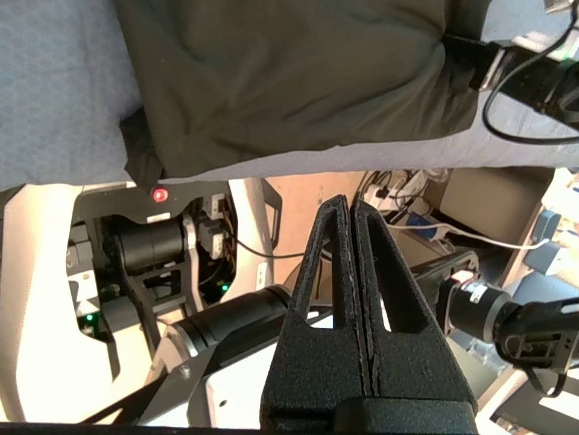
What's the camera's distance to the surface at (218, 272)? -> It's 0.940 metres away.
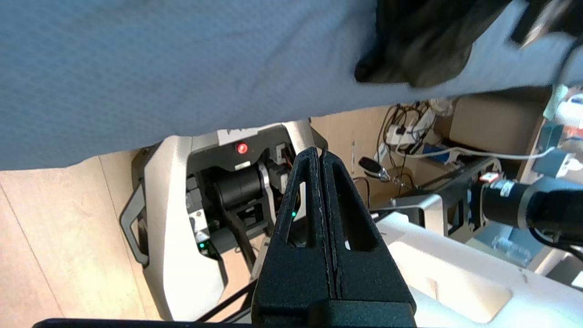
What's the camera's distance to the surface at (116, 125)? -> It's 0.270 metres away.
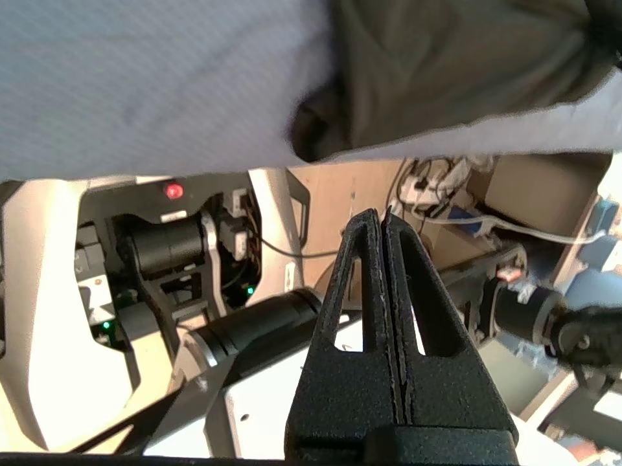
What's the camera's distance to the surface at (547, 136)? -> It's 0.685 metres away.
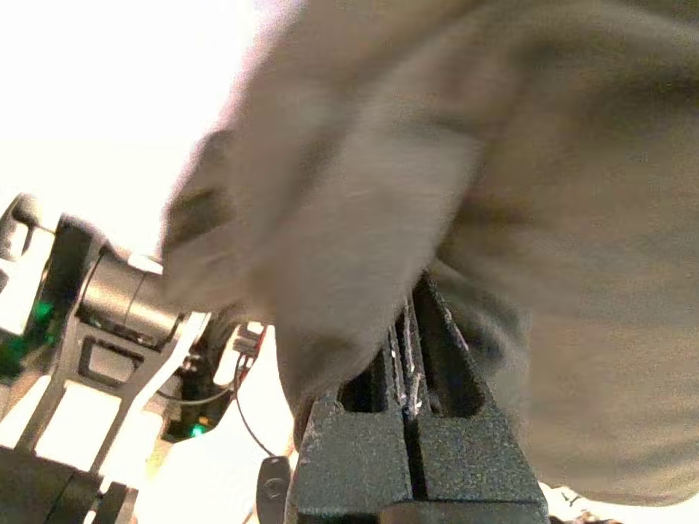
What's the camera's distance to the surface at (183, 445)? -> It's 0.654 metres away.
